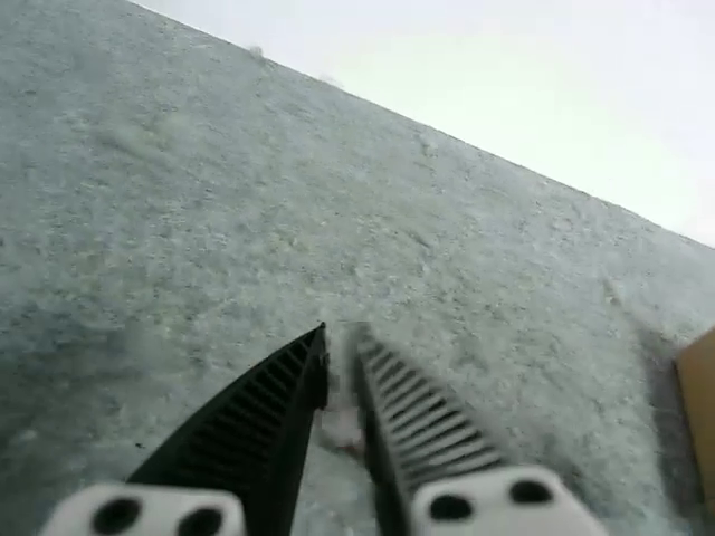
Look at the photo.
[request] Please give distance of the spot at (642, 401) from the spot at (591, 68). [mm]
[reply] 262 millimeters
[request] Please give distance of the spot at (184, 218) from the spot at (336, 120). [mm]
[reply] 164 millimeters
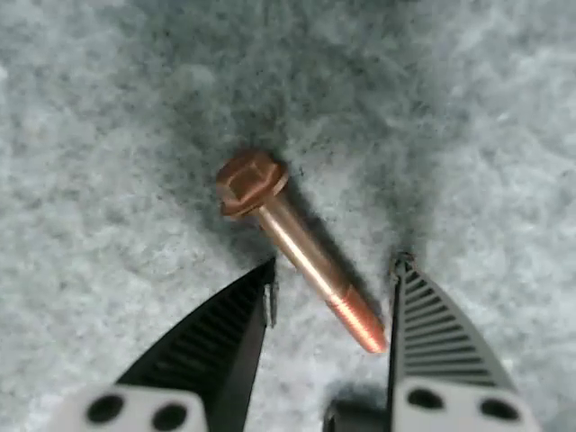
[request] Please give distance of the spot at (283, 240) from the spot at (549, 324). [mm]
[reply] 96 millimeters
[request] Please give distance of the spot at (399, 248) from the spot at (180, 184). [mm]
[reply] 67 millimeters
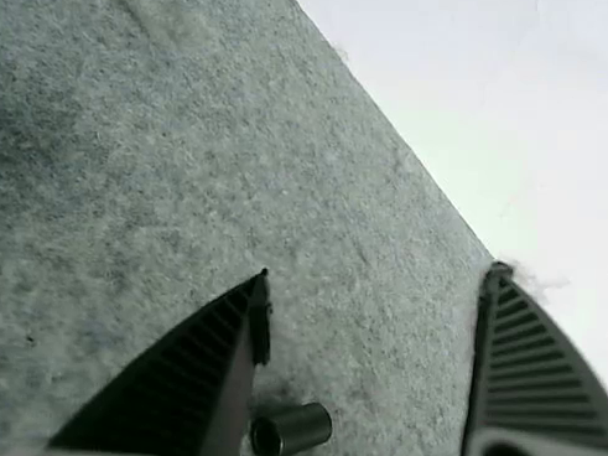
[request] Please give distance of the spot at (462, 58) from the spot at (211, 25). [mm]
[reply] 201 millimeters
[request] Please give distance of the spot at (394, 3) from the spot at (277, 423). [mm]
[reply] 306 millimeters
